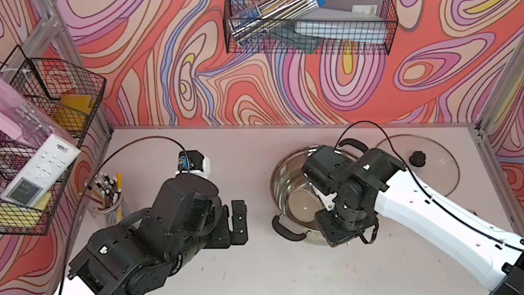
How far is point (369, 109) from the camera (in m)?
1.228
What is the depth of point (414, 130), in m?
1.230
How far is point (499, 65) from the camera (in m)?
1.112
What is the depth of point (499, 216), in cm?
102.7
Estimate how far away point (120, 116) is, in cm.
123.1
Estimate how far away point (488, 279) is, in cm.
47.2
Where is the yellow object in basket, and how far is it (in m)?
(71, 113), 0.795 m
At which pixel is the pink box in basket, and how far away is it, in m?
(7, 107), 0.720 m
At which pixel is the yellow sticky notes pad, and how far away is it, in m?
(14, 215), 0.660 m
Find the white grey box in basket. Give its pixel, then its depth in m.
(342, 15), 0.901 m
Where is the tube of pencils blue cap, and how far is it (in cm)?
(285, 6), 80.0 cm
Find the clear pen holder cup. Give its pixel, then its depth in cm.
(102, 191), 86.1 cm
